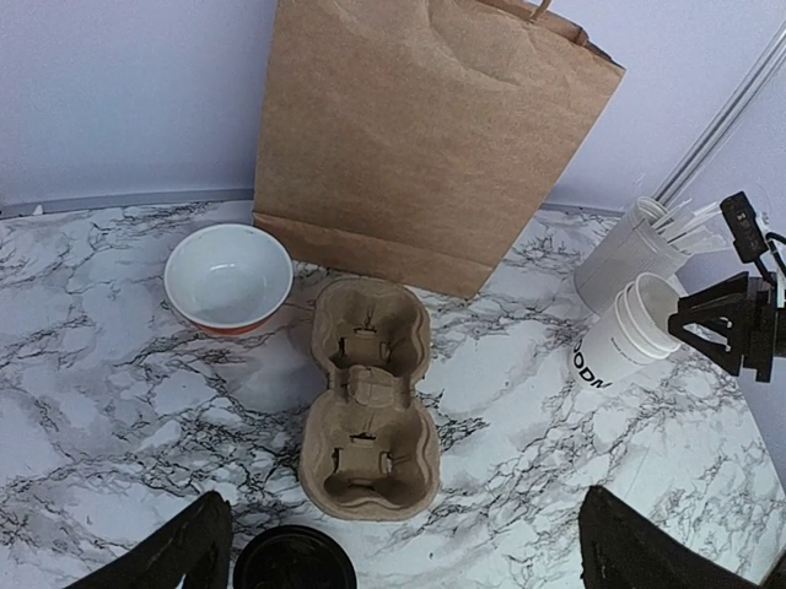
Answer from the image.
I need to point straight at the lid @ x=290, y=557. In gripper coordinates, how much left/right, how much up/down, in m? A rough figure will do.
0.08 m left; 0.19 m down
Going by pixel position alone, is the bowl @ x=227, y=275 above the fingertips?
Yes
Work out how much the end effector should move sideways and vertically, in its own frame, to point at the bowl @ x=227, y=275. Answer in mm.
171 mm left; 47 mm down
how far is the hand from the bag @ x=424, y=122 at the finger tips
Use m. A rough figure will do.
About 0.28 m
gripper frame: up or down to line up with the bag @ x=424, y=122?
Up
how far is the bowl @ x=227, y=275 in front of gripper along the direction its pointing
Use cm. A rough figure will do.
About 29 cm
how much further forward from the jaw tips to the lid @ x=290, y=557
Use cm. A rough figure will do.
About 9 cm
